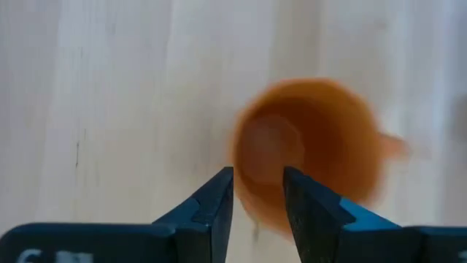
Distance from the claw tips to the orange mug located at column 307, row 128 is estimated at 116mm.
